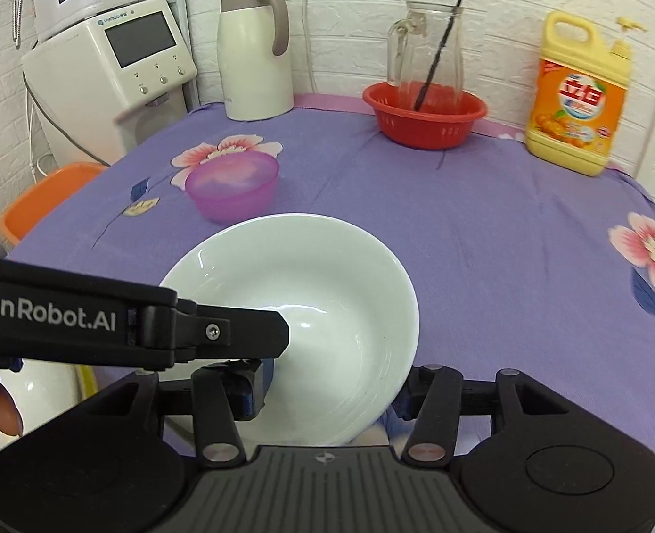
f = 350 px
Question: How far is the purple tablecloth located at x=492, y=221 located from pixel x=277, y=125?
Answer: Close to 37.6 centimeters.

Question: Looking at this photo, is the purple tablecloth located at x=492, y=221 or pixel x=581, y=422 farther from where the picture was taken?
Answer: That would be the purple tablecloth located at x=492, y=221.

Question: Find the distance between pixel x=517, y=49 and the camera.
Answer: Somewhere near 43.1 centimeters.

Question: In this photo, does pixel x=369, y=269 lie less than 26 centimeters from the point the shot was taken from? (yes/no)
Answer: yes

